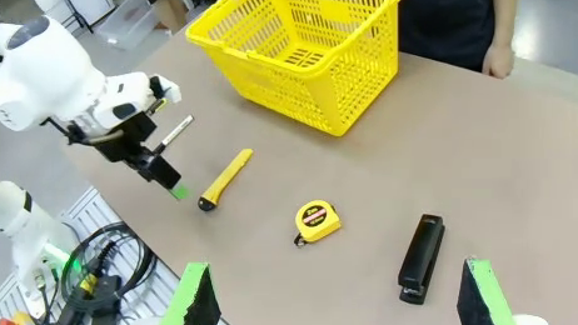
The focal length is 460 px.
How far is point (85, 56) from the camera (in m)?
0.530
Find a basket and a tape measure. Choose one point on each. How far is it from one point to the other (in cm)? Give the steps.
Basket: at (304, 43), depth ~ 99.4 cm
Tape measure: at (315, 219), depth ~ 66.9 cm
Gap in the image plane ~ 32.9 cm
Depth gap = 99.4 - 66.9 = 32.5 cm
Straight-line distance = sqrt(gap in the image plane**2 + depth gap**2) = sqrt(32.9**2 + 32.5**2) = 46.2 cm
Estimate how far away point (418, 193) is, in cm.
67.2
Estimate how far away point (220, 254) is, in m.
0.693
